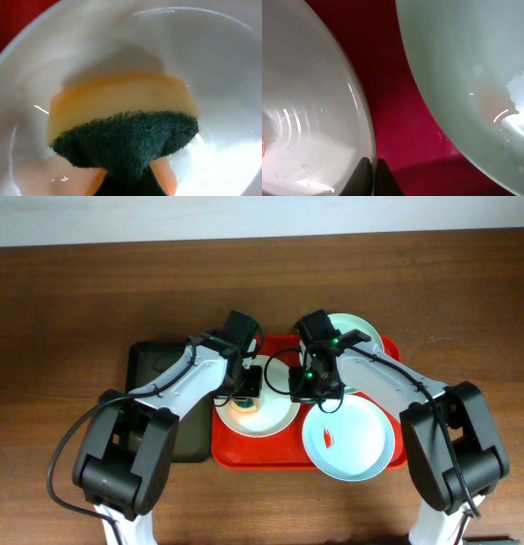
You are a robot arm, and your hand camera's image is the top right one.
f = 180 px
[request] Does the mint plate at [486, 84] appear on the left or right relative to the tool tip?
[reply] It's right for the mint plate at [486, 84].
